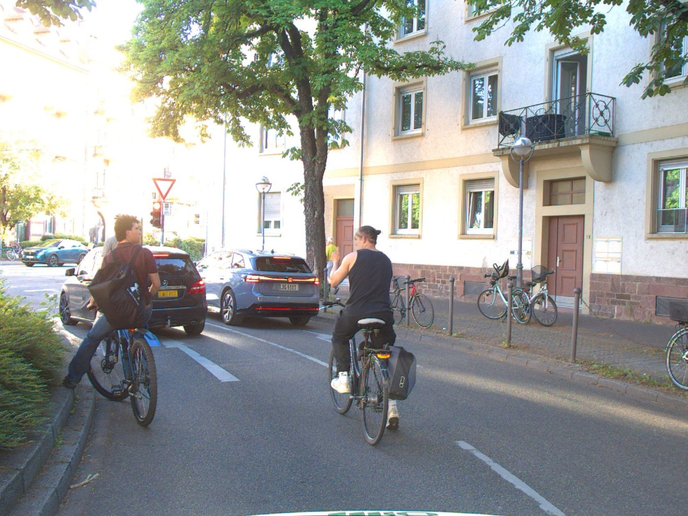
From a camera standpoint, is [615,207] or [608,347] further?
[615,207]

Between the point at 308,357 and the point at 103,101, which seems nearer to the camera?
the point at 308,357

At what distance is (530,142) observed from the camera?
17.1 m

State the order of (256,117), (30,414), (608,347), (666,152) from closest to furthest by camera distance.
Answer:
1. (30,414)
2. (608,347)
3. (666,152)
4. (256,117)

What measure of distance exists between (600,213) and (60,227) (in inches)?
2054

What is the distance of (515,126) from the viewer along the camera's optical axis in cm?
1782

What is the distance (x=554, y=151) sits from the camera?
17.0 meters

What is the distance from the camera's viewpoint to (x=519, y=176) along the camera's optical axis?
18.0 meters

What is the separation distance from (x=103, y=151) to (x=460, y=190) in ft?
163

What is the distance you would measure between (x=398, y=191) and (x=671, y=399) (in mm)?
15495

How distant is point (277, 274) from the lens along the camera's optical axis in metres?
13.9

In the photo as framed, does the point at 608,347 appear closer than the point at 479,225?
Yes

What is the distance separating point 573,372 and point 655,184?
7.42 meters

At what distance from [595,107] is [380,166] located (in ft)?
26.6

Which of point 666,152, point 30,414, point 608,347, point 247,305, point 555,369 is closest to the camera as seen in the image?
point 30,414

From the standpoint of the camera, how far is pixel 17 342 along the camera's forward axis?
572cm

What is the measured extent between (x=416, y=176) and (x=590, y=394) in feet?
47.4

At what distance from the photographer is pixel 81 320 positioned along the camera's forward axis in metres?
13.0

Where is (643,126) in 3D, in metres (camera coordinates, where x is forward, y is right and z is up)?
(15.33, 6.62, 2.77)

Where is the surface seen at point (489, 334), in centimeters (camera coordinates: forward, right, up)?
(1288, 271, -136)

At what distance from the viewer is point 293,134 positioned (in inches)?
842

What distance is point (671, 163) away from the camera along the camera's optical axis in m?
14.9

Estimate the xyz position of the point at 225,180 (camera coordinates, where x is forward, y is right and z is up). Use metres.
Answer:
(28.28, -4.81, 2.99)
